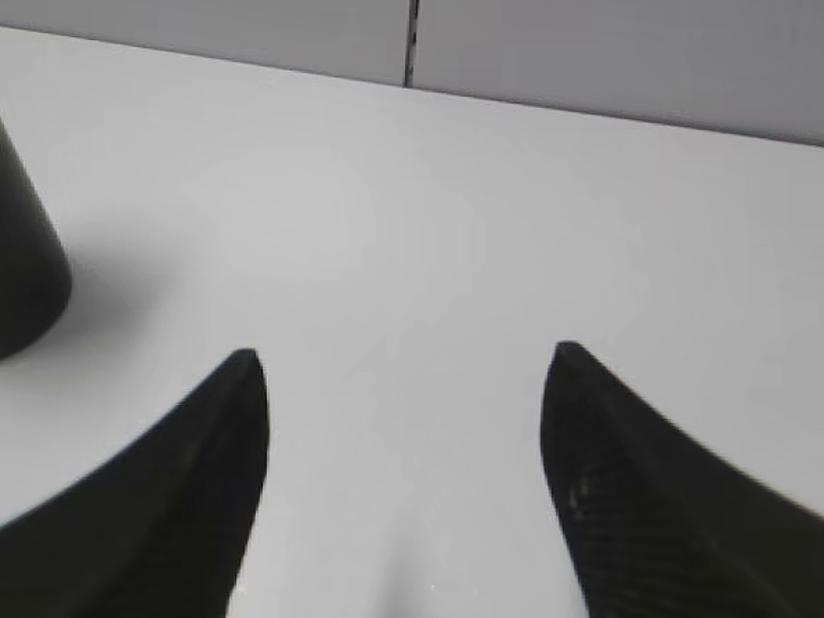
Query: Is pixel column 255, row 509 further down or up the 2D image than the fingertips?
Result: down
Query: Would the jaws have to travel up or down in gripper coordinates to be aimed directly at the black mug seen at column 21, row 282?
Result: down
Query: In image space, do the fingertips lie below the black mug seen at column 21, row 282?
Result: yes
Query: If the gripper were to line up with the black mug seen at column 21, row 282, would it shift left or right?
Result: left
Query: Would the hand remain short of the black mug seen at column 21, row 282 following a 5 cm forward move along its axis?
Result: yes
